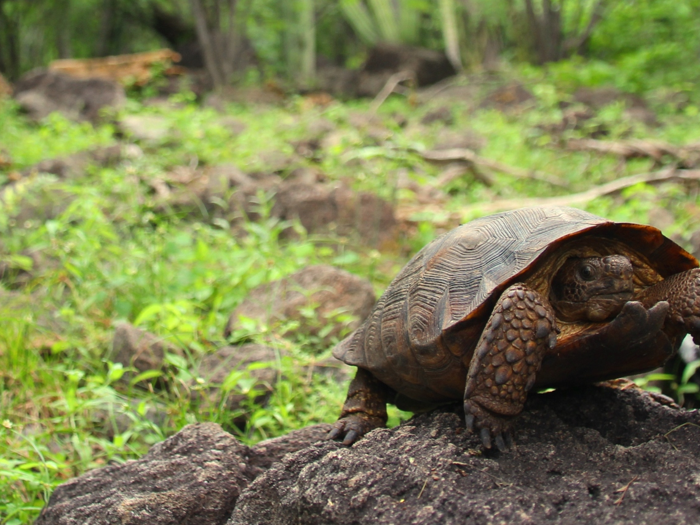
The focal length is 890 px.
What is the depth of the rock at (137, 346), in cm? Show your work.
Opposite edges: (112, 339), (164, 356)
Physical size ≈ 16.6 cm
Size in pixels = √((164 − 112)² + (356 − 339)²) = 55 px
Depth = focal length × physical size / size in pixels = 890 × 16.6 / 55 = 268.6 cm
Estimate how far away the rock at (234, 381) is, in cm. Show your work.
Opposite edges: (198, 373), (280, 373)
Physical size ≈ 23.0 cm
Size in pixels = 280 − 198 = 82 px
Depth = focal length × physical size / size in pixels = 890 × 23.0 / 82 = 249.6 cm
